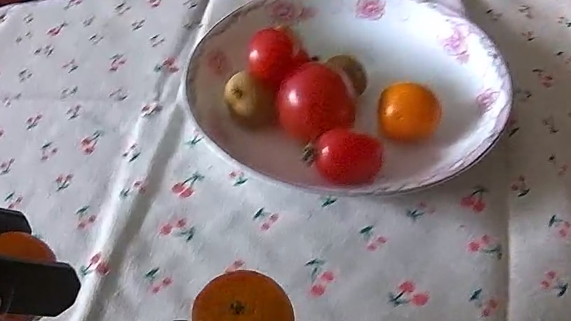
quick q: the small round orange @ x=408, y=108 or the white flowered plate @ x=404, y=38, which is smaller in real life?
small round orange
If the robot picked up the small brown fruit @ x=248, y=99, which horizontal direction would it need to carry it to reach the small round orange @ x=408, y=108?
right
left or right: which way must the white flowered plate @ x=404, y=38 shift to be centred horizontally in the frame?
left
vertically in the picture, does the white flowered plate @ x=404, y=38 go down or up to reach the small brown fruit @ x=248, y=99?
down
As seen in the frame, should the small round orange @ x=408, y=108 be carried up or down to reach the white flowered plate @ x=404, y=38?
up
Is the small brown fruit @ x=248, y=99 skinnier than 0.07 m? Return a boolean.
true
